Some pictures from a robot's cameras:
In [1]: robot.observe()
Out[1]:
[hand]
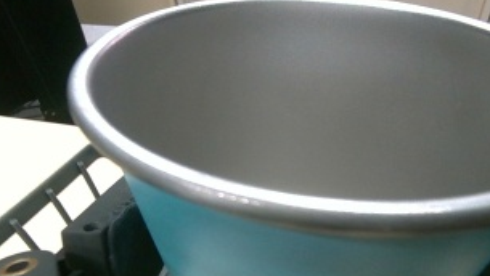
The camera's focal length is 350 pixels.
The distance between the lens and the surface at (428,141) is 8cm.
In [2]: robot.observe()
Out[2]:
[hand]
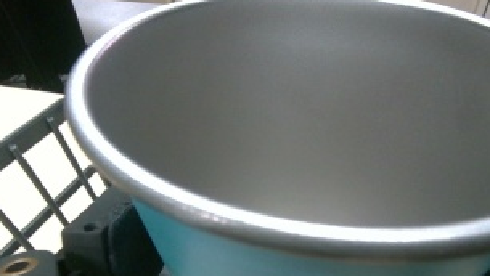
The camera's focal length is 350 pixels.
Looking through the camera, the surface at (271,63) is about 9cm away.
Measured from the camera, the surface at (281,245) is 3cm away.
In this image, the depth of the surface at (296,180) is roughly 11cm.
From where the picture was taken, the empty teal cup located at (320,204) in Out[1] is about 3cm away.
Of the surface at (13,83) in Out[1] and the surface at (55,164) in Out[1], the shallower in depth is the surface at (55,164) in Out[1].
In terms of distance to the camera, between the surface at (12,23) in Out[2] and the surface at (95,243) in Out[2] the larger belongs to the surface at (12,23) in Out[2].
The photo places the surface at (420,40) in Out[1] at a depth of 8cm.
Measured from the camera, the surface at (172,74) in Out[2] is 8cm away.
